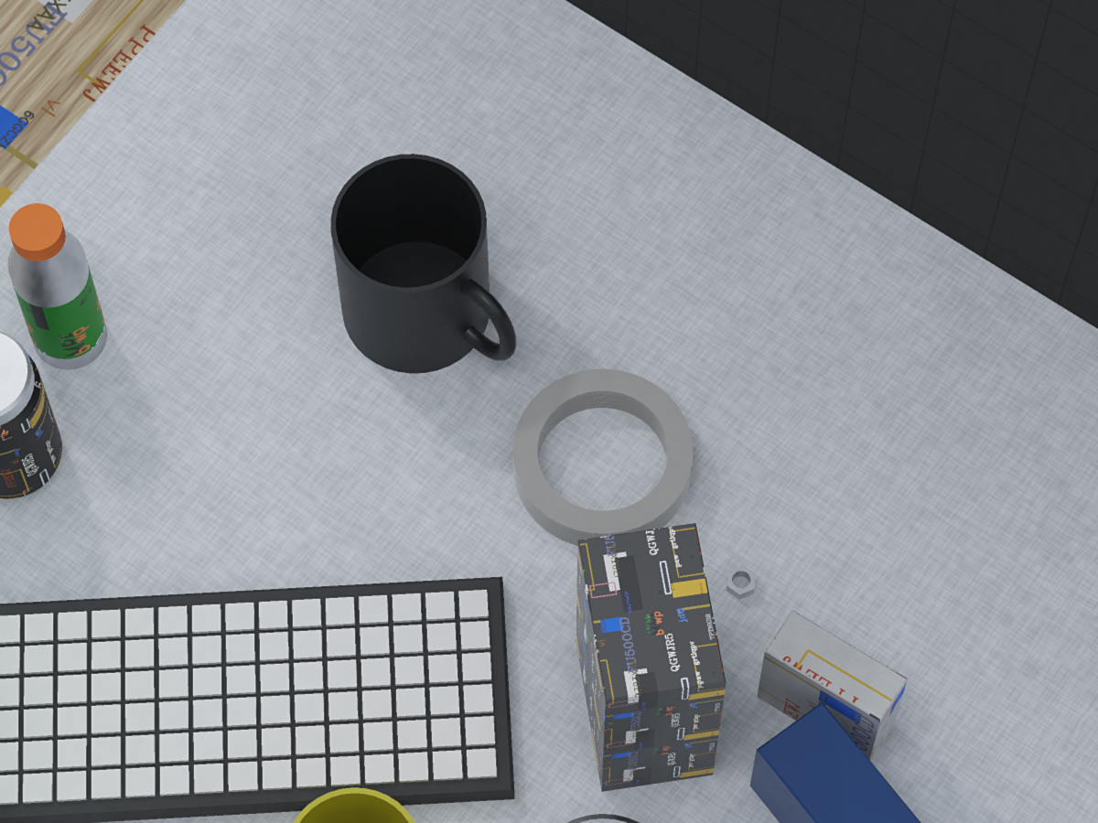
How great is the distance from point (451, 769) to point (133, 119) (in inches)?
18.51

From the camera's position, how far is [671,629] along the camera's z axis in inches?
66.31

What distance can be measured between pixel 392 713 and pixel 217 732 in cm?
9.9

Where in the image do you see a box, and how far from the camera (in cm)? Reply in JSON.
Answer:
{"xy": [649, 657], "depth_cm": 167.8}

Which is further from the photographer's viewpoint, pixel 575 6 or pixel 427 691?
pixel 575 6

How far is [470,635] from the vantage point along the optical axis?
1831mm

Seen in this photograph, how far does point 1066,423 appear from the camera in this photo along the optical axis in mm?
1903

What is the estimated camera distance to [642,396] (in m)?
1.885

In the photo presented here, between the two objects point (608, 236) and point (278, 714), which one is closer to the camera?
point (278, 714)

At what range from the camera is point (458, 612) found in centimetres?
184.0

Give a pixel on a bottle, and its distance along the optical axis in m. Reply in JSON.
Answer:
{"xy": [55, 289], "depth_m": 1.827}

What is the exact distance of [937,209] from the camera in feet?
6.353

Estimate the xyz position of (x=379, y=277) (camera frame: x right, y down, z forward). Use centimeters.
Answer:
(-10.2, -8.0, 193.9)

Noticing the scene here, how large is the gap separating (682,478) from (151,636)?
0.317 meters

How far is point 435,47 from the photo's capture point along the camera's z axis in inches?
79.13

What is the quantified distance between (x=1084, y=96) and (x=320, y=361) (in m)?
0.483

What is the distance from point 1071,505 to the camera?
1.882 m

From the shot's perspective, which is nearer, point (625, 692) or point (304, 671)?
point (625, 692)

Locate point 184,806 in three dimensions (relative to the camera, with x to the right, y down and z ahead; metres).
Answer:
(-0.202, 0.220, 1.793)
